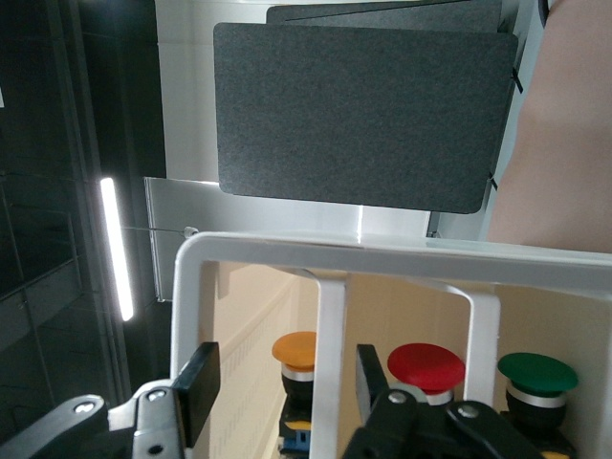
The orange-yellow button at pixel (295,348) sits 22.0 cm from the camera.
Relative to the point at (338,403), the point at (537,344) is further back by 5.3 cm.
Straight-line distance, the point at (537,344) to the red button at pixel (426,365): 8.2 cm.
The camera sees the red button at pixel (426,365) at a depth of 19.5 cm.
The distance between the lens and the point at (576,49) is 39.3 cm.
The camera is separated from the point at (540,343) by 22.3 cm.
